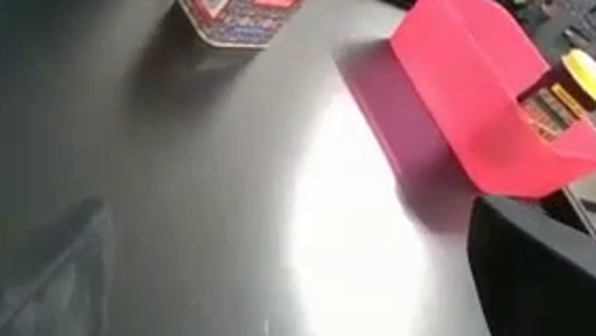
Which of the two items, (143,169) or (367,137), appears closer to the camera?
(143,169)

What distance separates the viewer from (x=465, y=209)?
524 mm

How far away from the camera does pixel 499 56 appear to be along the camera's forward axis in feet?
2.21

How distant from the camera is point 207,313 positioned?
308mm

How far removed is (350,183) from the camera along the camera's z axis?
17.50 inches

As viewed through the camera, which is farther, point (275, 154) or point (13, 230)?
point (275, 154)

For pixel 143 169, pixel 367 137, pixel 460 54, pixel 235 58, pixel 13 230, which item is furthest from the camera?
pixel 460 54

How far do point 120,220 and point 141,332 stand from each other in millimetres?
53

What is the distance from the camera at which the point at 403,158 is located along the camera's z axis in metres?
0.51

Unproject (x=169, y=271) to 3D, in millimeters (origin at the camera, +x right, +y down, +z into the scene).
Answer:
(-58, 45, 308)

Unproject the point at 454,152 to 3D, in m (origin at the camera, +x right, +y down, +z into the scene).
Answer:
(0.124, -0.014, 0.569)

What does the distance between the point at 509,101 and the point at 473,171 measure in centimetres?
6.2

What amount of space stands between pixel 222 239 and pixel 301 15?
0.853ft

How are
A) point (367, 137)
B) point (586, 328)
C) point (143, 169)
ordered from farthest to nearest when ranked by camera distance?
point (367, 137) > point (143, 169) > point (586, 328)

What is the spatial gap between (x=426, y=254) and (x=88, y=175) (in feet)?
0.76

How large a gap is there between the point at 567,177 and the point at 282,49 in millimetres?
262

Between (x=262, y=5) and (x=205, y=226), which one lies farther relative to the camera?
(x=262, y=5)

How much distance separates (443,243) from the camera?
1.555 feet

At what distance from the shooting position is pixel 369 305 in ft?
1.26

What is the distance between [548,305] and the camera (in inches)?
3.55

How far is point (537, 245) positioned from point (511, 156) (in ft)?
1.52

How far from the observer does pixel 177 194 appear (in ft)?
1.11

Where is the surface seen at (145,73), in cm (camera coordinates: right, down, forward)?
(-8.5, -5.3, 37.9)
